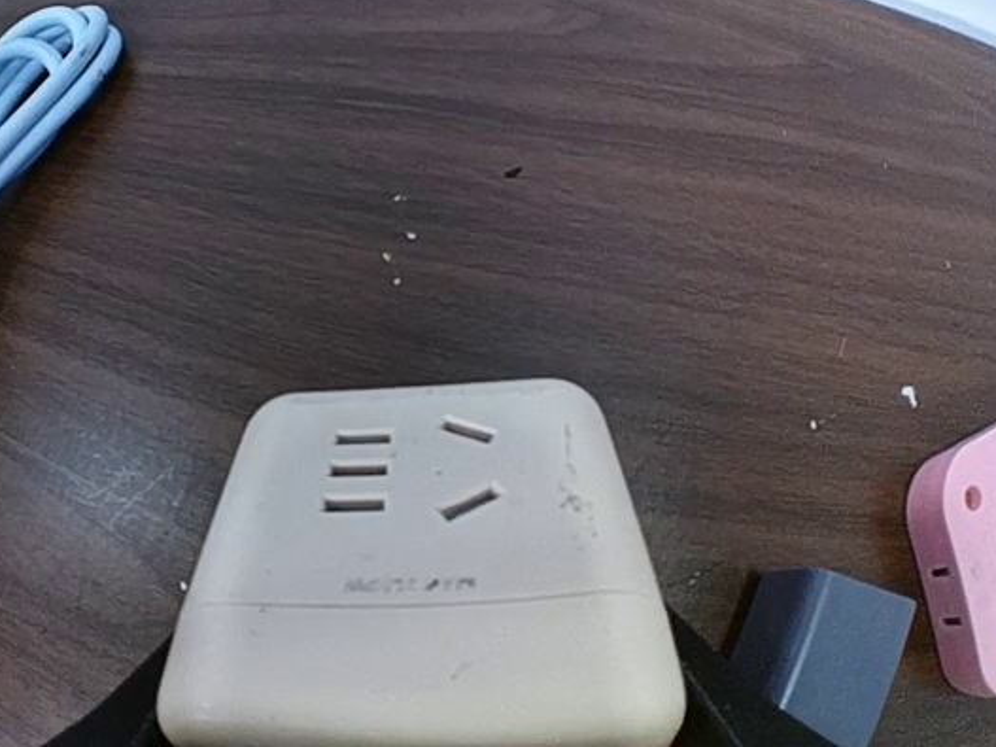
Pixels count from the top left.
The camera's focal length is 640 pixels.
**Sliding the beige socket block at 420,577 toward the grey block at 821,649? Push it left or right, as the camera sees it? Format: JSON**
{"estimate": "right"}

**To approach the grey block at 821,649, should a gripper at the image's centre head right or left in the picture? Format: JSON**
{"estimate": "right"}

